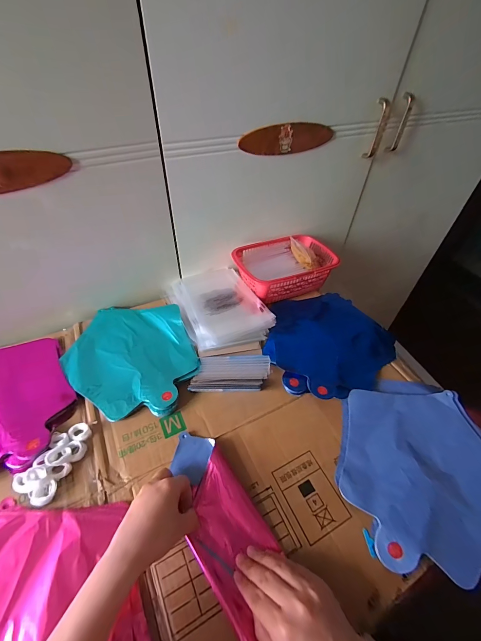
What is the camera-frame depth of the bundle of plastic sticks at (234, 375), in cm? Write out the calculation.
Edges: (191, 378), (268, 377)
True size across the view ≈ 12.7 cm
Apparent size = √((268 − 191)² + (378 − 377)²) = 77 px
Focal length ≈ 290 px
Depth = focal length × true size / apparent size = 290 × 12.7 / 77 = 47.8 cm
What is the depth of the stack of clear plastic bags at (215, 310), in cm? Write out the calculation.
Edges: (188, 334), (273, 313)
True size across the view ≈ 17.8 cm
Apparent size = √((273 − 188)² + (334 − 313)²) = 88 px
Depth = focal length × true size / apparent size = 290 × 17.8 / 88 = 58.7 cm
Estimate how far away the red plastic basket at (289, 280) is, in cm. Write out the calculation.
Edges: (242, 280), (337, 256)
True size across the view ≈ 21.6 cm
Apparent size = √((337 − 242)² + (280 − 256)²) = 98 px
Depth = focal length × true size / apparent size = 290 × 21.6 / 98 = 63.9 cm
